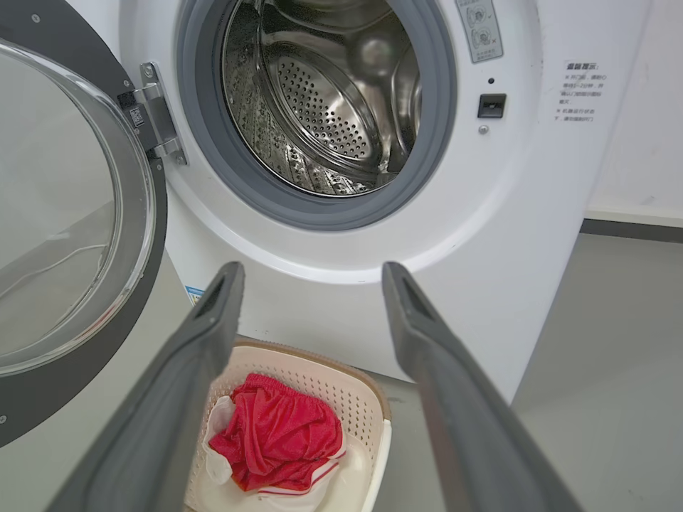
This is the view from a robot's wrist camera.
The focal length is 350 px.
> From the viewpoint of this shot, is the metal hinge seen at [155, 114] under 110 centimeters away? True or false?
True
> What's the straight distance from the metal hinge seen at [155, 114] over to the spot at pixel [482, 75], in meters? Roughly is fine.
0.40 meters
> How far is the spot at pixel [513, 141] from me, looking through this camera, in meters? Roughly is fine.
0.36 meters
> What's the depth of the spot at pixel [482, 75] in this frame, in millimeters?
335 millimeters
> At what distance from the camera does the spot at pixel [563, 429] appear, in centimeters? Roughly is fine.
58 centimeters
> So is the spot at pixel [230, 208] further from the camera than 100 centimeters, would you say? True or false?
False
